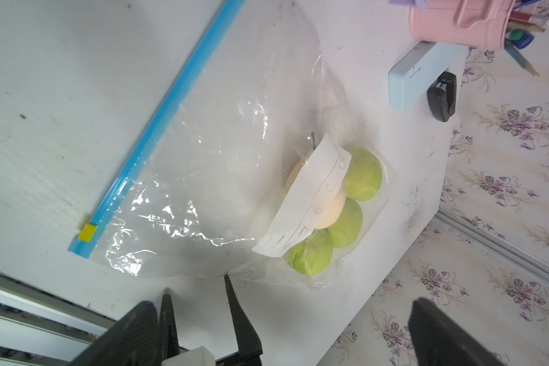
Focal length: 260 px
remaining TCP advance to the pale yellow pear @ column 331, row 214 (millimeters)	184
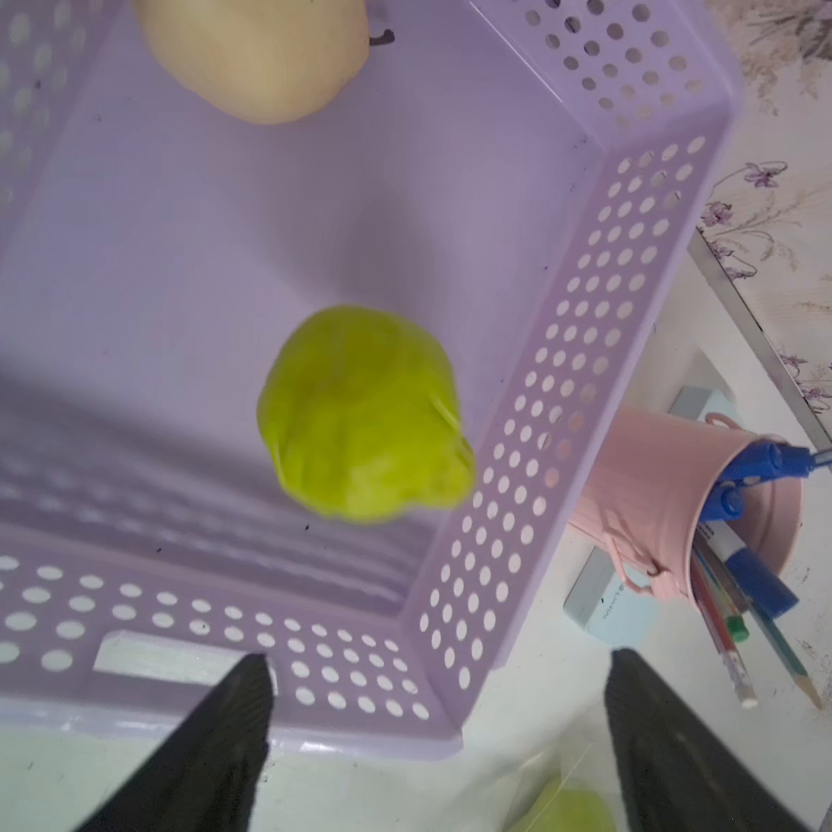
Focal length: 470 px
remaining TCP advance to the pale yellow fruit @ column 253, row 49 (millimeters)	134
